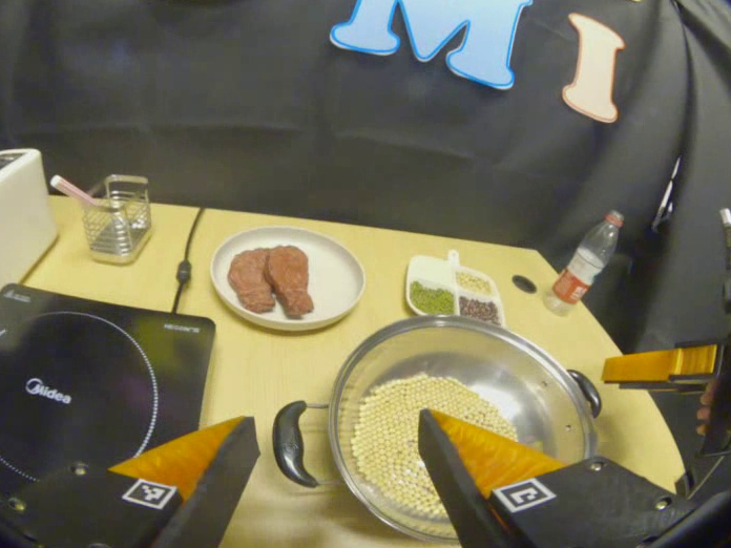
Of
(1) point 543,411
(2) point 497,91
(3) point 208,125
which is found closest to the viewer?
(1) point 543,411

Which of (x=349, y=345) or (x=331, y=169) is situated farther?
(x=331, y=169)

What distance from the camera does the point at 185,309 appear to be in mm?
351

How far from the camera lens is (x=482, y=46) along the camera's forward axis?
468 mm

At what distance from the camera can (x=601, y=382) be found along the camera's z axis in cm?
40.7

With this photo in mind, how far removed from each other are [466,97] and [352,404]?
1.998 feet

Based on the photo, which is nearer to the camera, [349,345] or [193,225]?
[349,345]

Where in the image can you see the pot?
(467, 417)

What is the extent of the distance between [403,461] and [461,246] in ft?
1.73

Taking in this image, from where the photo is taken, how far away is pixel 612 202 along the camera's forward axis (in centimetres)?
71.6

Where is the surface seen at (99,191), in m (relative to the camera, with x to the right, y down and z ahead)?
(-0.380, -0.130, 0.356)

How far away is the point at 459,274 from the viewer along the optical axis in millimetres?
547

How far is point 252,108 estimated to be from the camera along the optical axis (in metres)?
0.48

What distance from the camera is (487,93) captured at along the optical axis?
1.760 feet

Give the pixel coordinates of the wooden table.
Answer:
[299,543]

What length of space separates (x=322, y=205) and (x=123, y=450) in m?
0.57

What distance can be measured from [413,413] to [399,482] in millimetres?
85

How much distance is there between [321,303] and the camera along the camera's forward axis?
41.4cm

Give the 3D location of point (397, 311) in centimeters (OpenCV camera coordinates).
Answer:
(4.4, 5.7, 45.1)

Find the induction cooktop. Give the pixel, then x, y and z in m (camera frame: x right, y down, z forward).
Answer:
(74, 391), at (-0.232, 0.114, 0.178)
